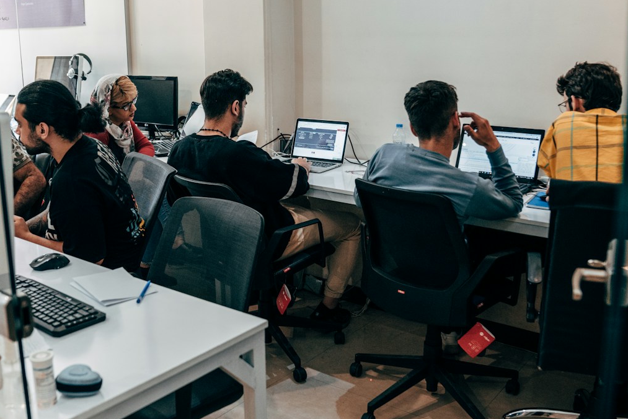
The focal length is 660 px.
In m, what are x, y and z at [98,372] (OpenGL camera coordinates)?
(-0.45, -0.34, -1.36)

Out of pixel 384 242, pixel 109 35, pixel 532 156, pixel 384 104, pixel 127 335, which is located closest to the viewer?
pixel 127 335

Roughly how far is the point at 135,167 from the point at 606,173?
175 centimetres

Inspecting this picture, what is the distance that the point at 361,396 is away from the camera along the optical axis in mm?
2641

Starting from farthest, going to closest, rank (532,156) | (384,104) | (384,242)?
1. (384,104)
2. (532,156)
3. (384,242)

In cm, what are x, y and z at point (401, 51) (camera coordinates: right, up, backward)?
(45, 83, -340)

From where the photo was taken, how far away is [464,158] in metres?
3.06

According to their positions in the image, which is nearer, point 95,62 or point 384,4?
point 384,4

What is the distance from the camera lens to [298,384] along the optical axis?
8.97 feet

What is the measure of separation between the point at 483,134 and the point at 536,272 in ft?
2.09

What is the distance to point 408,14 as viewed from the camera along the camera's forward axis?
3333 mm

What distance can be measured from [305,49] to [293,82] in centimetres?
20

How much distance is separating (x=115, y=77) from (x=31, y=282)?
5.47 feet

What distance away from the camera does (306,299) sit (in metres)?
3.70

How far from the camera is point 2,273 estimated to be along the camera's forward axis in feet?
3.02

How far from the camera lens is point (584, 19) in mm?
2842

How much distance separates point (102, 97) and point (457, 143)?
1.74m

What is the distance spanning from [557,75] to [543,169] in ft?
2.24

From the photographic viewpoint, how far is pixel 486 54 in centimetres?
313

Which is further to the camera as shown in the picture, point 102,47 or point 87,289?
point 102,47

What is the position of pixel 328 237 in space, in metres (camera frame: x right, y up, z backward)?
(0.07, -0.13, -3.15)

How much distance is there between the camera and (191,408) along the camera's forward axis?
1.62 meters
